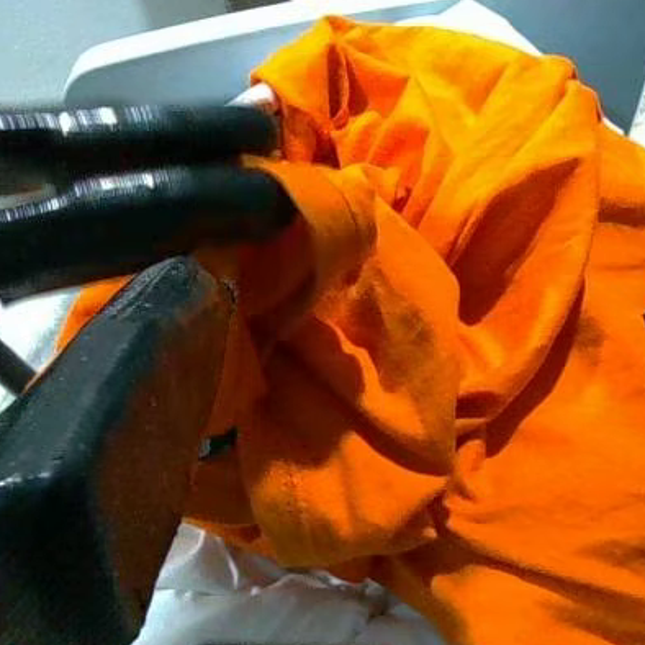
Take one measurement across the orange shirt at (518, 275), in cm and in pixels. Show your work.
Actual size ~ 21.9 cm
Edge pixels: (430, 620), (572, 67)
Size in the image = sqrt((572 - 430)**2 + (620 - 67)**2) = 571 px
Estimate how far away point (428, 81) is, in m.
0.29
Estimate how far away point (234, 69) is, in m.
0.41
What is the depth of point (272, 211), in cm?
15.9
